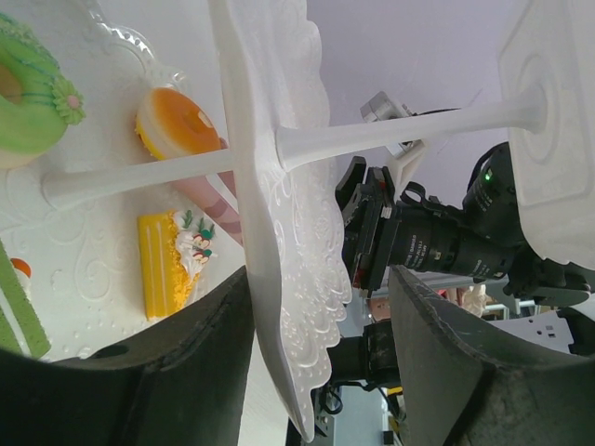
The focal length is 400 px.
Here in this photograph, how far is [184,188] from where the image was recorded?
1.086ft

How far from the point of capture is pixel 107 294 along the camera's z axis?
0.827 feet

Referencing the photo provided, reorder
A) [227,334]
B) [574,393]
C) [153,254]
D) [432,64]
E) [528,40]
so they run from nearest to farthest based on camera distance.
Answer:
[574,393] → [227,334] → [528,40] → [153,254] → [432,64]

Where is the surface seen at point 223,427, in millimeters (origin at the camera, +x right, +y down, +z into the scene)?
(-17, 48, 95)

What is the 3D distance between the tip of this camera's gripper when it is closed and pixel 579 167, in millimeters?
110

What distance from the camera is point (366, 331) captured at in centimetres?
57.0

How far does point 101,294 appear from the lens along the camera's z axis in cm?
24.8

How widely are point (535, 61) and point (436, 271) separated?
0.187 metres

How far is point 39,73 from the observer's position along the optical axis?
19.7 cm

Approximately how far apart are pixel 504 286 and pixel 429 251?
0.286 feet

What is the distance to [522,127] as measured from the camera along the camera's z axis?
0.176 meters

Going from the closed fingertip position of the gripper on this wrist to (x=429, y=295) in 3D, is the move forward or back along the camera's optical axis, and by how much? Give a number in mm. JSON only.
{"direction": "back", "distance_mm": 43}

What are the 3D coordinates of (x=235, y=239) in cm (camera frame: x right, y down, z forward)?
(-6.2, 1.7, 41.3)

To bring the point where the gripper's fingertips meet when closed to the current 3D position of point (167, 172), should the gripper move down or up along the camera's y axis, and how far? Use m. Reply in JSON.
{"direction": "up", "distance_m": 0.044}

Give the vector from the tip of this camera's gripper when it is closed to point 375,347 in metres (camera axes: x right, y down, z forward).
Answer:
(0.099, 0.155, 0.399)

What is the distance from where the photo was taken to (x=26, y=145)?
19.1 centimetres

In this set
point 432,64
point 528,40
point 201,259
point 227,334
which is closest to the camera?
point 227,334

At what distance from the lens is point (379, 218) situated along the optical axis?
293mm

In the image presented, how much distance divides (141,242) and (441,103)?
1.672 ft

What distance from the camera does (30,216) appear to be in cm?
21.3

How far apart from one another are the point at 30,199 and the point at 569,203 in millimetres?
258

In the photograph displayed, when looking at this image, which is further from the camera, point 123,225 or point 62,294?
point 123,225

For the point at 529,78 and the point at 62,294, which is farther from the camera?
the point at 62,294

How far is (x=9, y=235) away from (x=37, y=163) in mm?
42

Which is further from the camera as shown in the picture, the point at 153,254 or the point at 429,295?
the point at 153,254

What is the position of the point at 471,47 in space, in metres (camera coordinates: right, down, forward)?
(0.246, -0.248, 0.544)

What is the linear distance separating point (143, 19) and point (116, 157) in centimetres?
13.1
